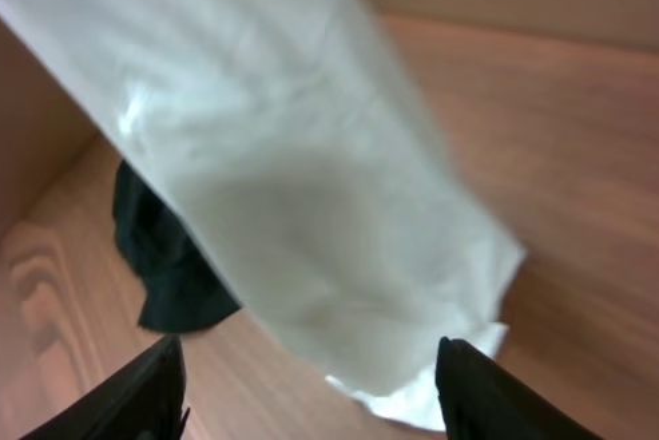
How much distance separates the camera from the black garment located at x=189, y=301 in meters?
0.458 m
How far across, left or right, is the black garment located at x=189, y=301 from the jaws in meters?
0.141 m left
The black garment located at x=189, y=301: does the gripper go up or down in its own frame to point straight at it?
down
